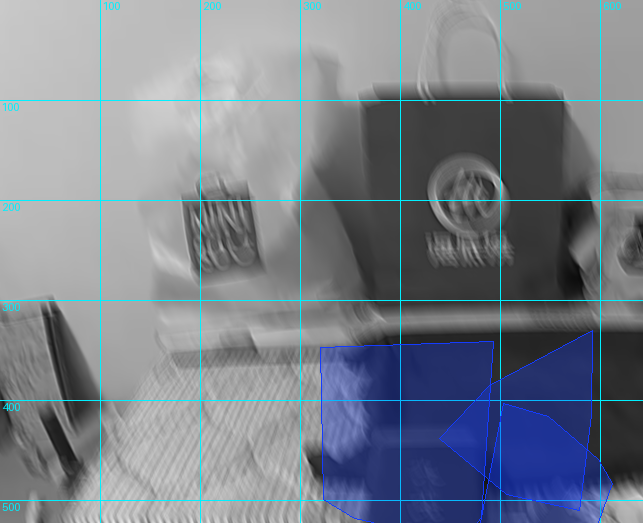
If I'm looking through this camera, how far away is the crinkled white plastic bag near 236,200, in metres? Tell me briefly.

Close to 0.608 metres.

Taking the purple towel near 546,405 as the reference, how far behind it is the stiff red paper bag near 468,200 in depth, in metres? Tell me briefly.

0.138 metres behind.

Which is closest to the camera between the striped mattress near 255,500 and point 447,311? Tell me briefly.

Looks like the striped mattress near 255,500.

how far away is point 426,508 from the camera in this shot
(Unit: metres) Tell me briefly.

Depth: 0.319 metres.

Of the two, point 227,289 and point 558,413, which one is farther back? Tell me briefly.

That would be point 227,289.

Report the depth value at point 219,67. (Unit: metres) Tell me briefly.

About 0.604 metres.

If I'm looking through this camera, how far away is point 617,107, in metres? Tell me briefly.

Approximately 0.663 metres.

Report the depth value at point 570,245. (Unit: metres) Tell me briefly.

Roughly 0.661 metres.

